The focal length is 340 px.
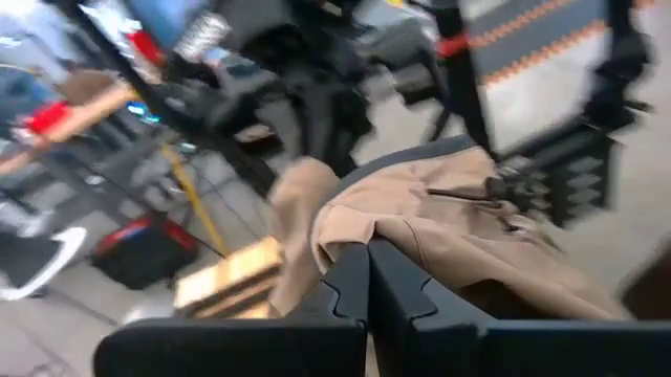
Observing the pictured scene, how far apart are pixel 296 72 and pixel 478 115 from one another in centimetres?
39.0

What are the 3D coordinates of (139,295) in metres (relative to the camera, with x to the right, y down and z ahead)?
(-1.278, 0.669, 2.170)

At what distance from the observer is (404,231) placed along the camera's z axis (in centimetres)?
10.8

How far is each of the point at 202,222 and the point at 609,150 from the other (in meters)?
2.382

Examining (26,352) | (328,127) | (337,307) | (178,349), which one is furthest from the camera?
(26,352)

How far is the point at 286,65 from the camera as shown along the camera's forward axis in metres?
0.245

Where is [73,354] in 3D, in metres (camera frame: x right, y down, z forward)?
(-1.601, 0.984, 2.033)

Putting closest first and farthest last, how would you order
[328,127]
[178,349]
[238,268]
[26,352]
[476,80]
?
[178,349], [328,127], [476,80], [238,268], [26,352]

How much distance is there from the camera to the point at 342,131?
235mm

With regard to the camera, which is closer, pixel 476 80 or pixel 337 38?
pixel 337 38

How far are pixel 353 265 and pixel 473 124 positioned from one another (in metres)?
0.528

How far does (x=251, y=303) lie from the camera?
71.2 cm

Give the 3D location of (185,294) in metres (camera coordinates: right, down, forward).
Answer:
(-0.367, 0.246, 0.808)

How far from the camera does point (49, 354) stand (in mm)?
2128

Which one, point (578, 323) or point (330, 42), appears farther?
point (330, 42)

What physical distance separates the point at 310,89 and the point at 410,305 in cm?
19.9

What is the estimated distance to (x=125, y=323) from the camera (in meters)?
2.032

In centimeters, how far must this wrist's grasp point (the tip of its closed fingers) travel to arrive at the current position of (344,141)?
13.7

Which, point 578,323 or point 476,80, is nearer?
point 578,323

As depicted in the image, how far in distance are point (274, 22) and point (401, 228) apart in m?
0.179

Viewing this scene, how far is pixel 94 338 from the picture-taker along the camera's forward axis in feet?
6.747

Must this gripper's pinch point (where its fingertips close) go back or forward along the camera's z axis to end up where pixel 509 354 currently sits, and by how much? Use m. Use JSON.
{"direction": "back", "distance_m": 0.074}

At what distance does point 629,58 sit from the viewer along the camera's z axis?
21.31 inches

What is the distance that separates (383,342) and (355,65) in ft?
0.657

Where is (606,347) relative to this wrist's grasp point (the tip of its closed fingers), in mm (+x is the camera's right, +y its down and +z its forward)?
(18, -3, -75)

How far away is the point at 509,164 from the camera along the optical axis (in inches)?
24.58

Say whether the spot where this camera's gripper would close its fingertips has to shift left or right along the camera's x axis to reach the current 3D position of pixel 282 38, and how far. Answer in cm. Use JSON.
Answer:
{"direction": "left", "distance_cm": 4.9}
